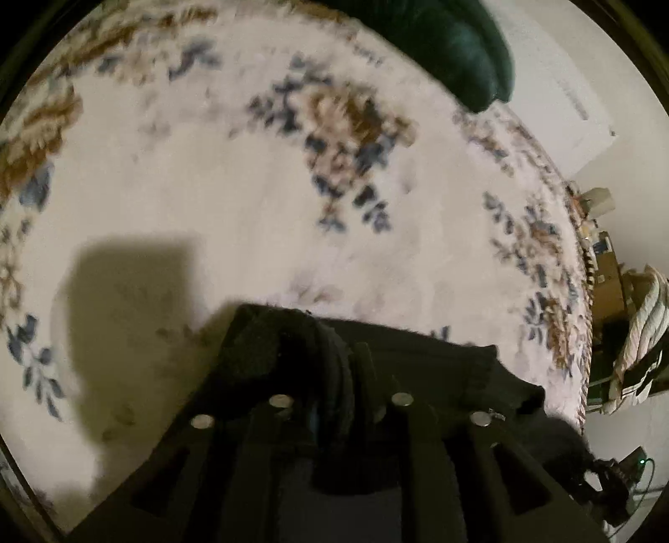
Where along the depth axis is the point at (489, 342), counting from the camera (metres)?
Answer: Approximately 0.215 metres.
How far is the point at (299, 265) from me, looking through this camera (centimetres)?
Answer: Approximately 16.1 centimetres.
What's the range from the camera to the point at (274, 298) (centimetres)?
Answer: Approximately 14.9 centimetres.
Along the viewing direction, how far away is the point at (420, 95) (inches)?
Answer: Approximately 12.1 inches.
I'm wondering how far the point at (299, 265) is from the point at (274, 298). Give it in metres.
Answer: Approximately 0.027 metres.
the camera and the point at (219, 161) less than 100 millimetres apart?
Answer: No.
